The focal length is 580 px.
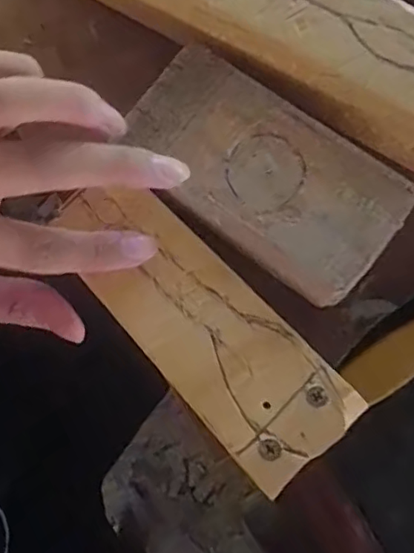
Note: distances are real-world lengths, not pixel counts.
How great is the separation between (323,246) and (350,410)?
6.3 cm

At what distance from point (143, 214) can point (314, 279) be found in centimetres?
7.2

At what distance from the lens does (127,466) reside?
98.2 centimetres

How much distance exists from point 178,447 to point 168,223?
788 millimetres

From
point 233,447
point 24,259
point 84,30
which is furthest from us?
point 84,30

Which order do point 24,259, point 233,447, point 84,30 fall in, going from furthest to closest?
point 84,30, point 233,447, point 24,259

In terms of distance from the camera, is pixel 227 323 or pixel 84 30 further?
pixel 84 30

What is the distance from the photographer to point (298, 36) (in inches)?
9.11

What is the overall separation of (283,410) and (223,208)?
79 millimetres

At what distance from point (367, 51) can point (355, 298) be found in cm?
10.4

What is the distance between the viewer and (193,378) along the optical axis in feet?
0.78

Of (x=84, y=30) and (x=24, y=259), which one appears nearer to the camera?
(x=24, y=259)

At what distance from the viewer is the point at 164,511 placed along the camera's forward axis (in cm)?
96.6

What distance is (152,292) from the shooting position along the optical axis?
23.7 cm

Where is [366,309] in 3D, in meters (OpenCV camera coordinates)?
(0.066, 0.012, 0.268)

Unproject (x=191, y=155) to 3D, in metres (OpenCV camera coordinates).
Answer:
(-0.006, -0.050, 0.236)

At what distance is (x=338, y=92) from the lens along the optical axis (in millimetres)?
240

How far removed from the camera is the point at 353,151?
243 mm

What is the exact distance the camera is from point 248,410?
23.9cm

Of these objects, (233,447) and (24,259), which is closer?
(24,259)

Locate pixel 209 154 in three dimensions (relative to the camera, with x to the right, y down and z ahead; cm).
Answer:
(0.1, -5.1, 23.7)

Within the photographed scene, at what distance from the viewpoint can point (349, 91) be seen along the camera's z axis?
23.8 centimetres

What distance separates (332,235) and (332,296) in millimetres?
23
